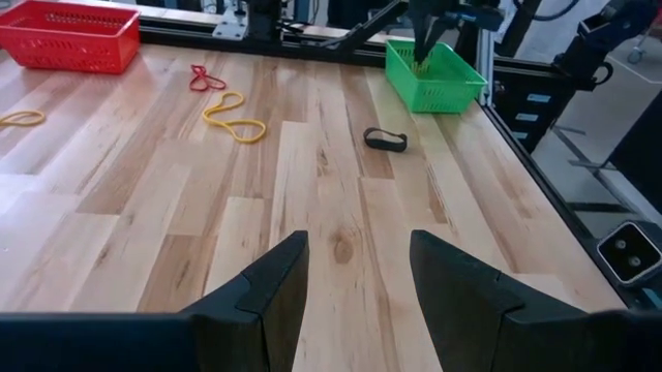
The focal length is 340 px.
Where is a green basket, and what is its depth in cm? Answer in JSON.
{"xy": [440, 89], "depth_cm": 46.8}
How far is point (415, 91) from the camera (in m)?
0.47
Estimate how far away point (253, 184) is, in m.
0.34
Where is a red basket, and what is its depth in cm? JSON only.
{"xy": [58, 35], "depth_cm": 41.9}
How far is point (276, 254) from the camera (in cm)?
8.5
